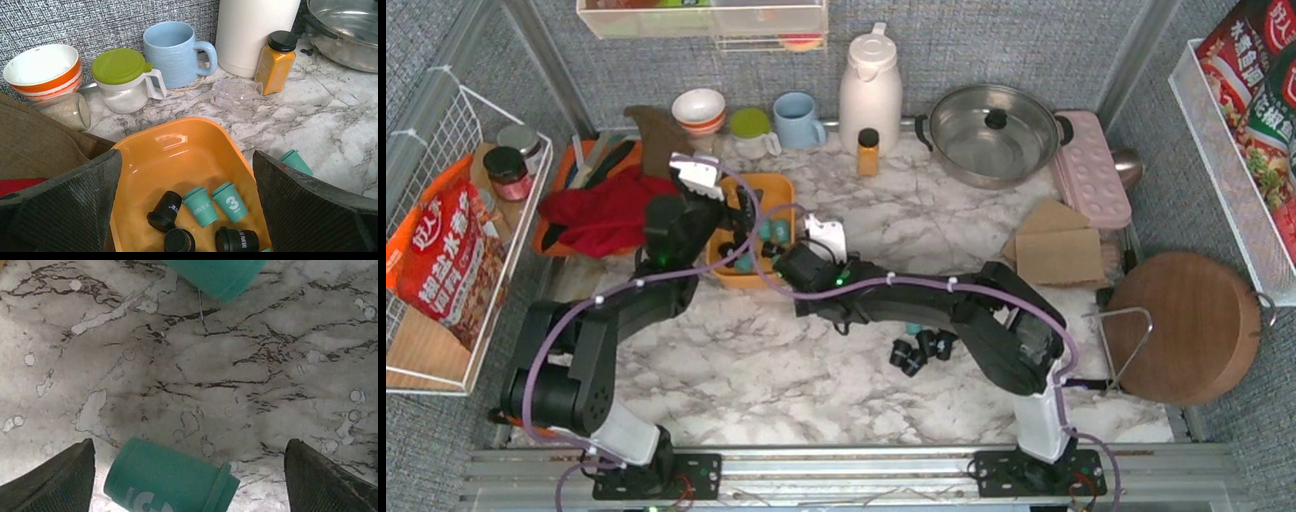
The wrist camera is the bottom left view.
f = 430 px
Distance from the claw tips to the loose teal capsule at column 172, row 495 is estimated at 1.5 centimetres.
